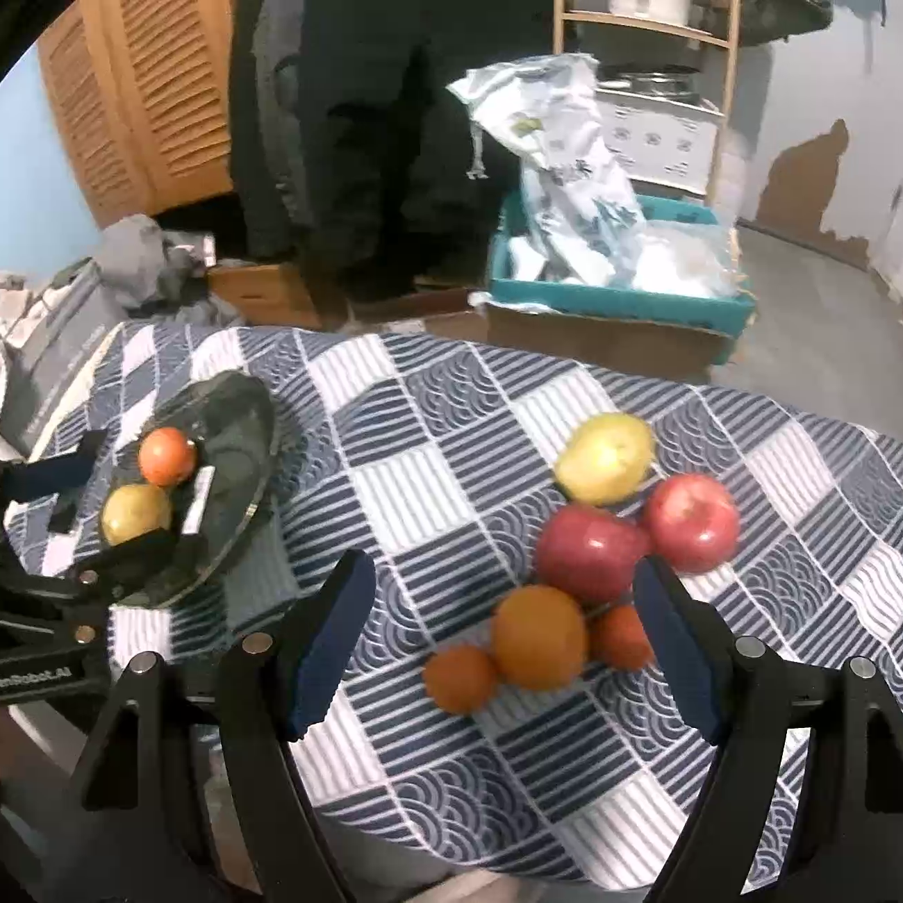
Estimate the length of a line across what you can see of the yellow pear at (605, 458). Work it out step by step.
True size ≈ 6.0 cm
Edges: (569, 440), (644, 478)
Apparent size = √((644 − 569)² + (478 − 440)²) = 84 px
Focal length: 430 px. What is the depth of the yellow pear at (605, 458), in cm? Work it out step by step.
Distance from the camera = focal length × true size ÷ apparent size = 430 × 6.0 ÷ 84 = 30.7 cm
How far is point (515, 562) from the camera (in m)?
0.302
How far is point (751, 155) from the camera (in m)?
0.717
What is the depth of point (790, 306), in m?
1.023
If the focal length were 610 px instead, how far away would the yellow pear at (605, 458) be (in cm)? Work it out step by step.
Distance from the camera = focal length × true size ÷ apparent size = 610 × 6.0 ÷ 84 = 43.6 cm
